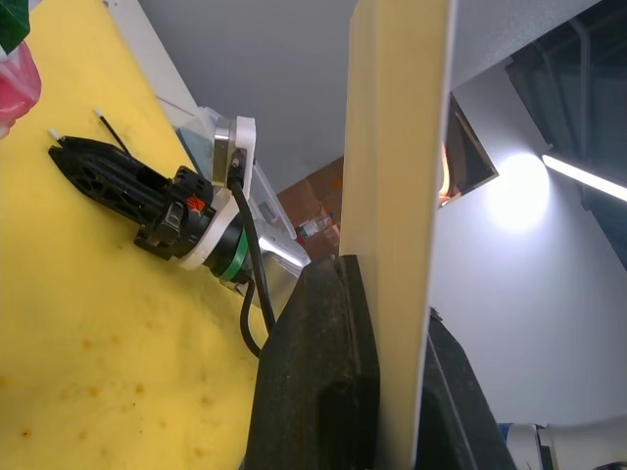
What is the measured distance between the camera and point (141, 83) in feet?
1.48

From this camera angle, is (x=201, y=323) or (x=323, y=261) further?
(x=201, y=323)

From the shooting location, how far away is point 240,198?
0.22 metres

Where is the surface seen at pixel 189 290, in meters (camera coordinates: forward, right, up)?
(0.310, -0.100, -0.044)

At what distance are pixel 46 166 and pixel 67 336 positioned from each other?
11.1cm

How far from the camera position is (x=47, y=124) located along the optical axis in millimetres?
254

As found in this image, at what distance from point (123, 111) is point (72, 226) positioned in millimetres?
184

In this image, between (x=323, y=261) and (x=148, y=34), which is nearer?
(x=323, y=261)

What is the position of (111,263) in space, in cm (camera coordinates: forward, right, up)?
(24.1, -12.8, -1.8)

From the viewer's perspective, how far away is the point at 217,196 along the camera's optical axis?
0.918 feet

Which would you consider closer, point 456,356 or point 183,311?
point 456,356

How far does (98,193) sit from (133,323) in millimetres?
89

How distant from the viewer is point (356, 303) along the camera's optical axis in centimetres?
6.8

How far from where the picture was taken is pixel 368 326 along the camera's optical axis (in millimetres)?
64

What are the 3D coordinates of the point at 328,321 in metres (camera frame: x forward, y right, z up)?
(0.064, 0.002, -0.014)

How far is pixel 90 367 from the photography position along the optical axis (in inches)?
7.47

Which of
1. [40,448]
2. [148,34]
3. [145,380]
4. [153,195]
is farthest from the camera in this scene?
[148,34]

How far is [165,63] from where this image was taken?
64.8 cm

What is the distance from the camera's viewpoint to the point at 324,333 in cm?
6.2

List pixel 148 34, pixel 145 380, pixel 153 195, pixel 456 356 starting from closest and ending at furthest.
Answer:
1. pixel 456 356
2. pixel 145 380
3. pixel 153 195
4. pixel 148 34

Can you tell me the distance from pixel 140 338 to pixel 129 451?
0.214 feet

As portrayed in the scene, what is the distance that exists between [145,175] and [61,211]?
5.9 cm

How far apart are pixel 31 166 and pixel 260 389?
23.3 cm
